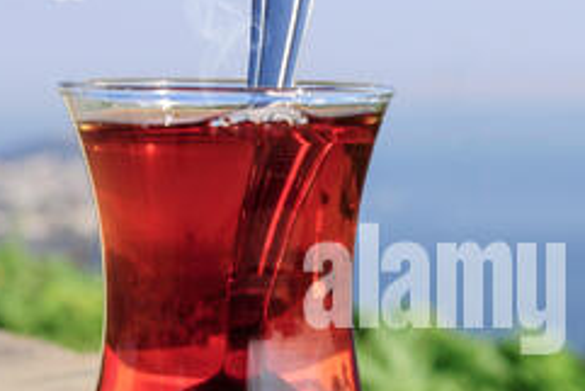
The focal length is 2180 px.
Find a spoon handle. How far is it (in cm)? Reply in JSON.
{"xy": [277, 30], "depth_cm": 39.6}
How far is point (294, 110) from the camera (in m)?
0.382
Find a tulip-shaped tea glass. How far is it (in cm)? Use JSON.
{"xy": [226, 295], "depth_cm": 38.6}
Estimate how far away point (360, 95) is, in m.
0.393
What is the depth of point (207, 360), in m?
0.387
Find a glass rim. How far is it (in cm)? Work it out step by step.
Position in the image: (226, 91)
Edge pixels: (59, 88), (392, 93)
Span in pixels = √((392 - 59)² + (93 - 88)²) = 333 px
Real span ≈ 5.8 cm
Distance = focal length × real span / span in pixels = 2180 × 5.8 / 333 = 38.0 cm
